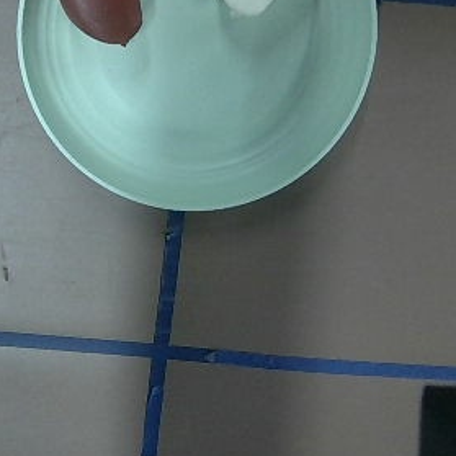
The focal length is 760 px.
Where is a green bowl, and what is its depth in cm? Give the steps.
Pixel: (203, 116)
Edge pixels: (18, 30), (376, 30)
Apparent span = 376 - 18 = 358 px
Physical span ≈ 19.9 cm
Depth = focal length * physical span / apparent span = 760 * 19.9 / 358 = 42.2 cm
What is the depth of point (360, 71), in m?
0.43
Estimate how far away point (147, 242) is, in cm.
47.3
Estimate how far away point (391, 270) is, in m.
0.48
